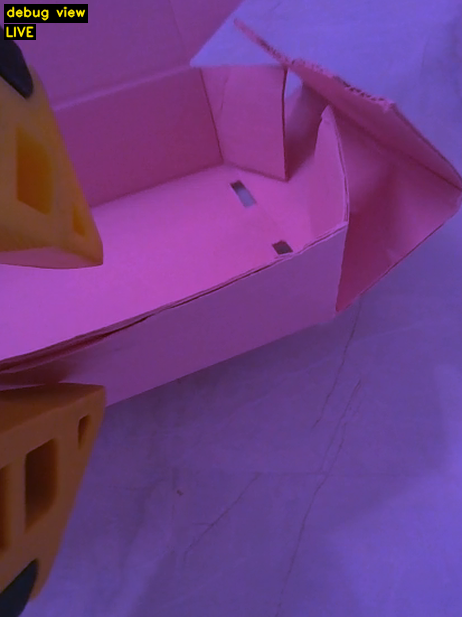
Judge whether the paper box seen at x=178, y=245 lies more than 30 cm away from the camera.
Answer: no
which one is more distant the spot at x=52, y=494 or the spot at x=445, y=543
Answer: the spot at x=445, y=543
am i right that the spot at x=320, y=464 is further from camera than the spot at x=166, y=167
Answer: no
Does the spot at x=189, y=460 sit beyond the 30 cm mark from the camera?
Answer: no
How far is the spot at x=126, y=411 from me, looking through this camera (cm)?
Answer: 13.3 cm
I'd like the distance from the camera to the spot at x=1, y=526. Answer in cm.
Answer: 5.8 cm
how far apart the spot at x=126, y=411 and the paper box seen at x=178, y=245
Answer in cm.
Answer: 6.1 cm
